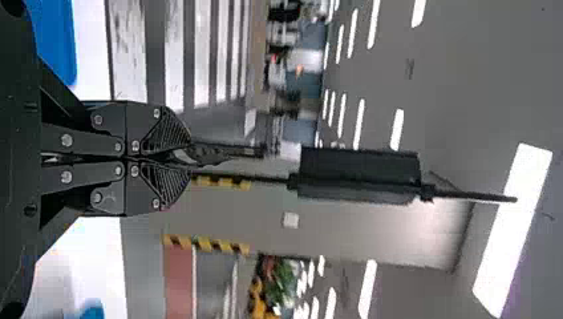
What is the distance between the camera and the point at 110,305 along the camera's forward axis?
56.0cm

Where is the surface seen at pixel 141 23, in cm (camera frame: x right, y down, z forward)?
(-95.8, -91.7, 194.2)

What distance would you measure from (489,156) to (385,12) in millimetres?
3823

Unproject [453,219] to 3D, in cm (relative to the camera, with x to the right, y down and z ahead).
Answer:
(143.4, 52.0, 238.8)

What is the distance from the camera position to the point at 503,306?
1959 mm

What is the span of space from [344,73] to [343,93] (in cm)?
64.2

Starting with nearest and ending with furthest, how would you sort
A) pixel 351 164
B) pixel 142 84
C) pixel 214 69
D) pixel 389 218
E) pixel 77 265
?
pixel 77 265 → pixel 351 164 → pixel 142 84 → pixel 389 218 → pixel 214 69

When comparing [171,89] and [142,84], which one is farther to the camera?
[171,89]

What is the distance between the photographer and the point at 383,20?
521.9 centimetres

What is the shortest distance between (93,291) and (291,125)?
12103mm

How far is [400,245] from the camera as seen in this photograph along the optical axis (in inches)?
96.77

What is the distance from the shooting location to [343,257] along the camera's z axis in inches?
98.65

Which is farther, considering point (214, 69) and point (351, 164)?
point (214, 69)

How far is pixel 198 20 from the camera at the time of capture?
9.975 ft

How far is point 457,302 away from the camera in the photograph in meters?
2.487

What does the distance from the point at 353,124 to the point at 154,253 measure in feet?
17.758

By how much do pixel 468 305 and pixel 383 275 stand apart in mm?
1891

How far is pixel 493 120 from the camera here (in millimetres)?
2253

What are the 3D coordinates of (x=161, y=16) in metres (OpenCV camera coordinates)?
(-0.932, -1.092, 2.203)

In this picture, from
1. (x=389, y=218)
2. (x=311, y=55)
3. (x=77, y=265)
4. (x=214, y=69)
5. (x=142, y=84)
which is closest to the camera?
(x=77, y=265)

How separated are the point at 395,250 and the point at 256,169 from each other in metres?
1.400

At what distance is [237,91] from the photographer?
530.9 cm

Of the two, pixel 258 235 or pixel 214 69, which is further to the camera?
pixel 214 69
